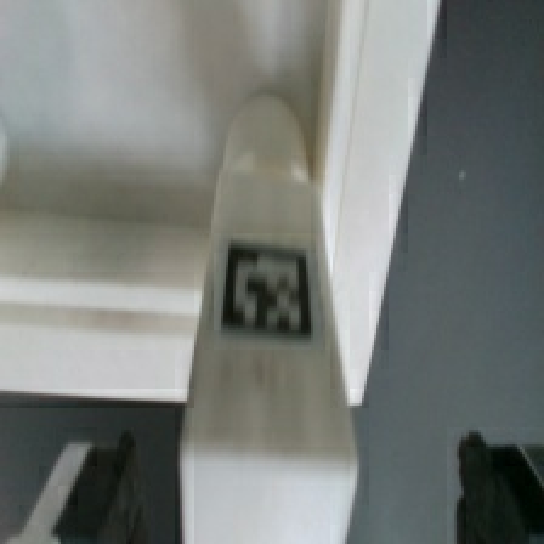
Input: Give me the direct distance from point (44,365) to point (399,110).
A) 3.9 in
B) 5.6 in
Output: B) 5.6 in
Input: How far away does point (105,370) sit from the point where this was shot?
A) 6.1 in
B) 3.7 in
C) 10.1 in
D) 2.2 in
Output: A) 6.1 in
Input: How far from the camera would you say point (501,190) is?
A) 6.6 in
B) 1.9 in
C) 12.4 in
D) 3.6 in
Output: A) 6.6 in
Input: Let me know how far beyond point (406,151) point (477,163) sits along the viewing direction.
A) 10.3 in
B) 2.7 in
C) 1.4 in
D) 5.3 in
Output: C) 1.4 in
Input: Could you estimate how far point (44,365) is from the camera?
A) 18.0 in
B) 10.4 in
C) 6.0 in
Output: C) 6.0 in
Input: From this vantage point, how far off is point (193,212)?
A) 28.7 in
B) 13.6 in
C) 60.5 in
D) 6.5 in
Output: D) 6.5 in
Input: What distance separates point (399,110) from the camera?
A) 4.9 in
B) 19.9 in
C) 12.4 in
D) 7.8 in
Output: A) 4.9 in
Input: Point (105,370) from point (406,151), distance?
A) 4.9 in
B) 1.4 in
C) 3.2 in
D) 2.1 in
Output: A) 4.9 in
